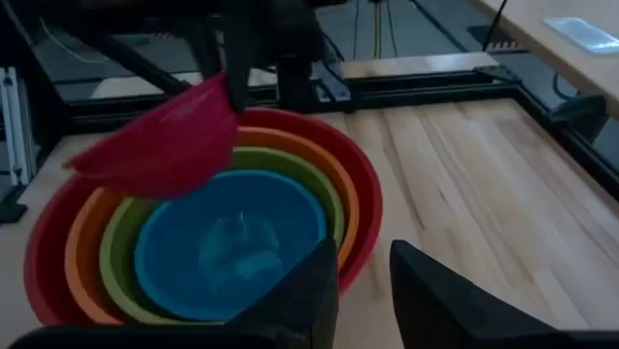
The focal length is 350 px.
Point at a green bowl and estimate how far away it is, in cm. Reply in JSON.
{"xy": [252, 157], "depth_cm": 34.6}
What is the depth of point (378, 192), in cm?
27.6
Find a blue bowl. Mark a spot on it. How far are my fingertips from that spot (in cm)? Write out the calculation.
Where the fingertips would meet: at (363, 254), depth ≈ 10.9 cm
Blue bowl: at (225, 237), depth ≈ 32.1 cm
Ahead = object depth - fingertip depth = 32.1 - 10.9 = 21.2 cm
Right of the fingertips ≈ -10.6 cm
Down from the fingertips ≈ 2.1 cm
Distance = sqrt(ahead^2 + right^2 + down^2) = sqrt(21.2^2 + (-10.6)^2 + 2.1^2) = 23.8 cm
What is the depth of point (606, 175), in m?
0.42
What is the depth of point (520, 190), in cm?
42.3
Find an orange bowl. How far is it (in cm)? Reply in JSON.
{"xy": [274, 139], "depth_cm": 34.8}
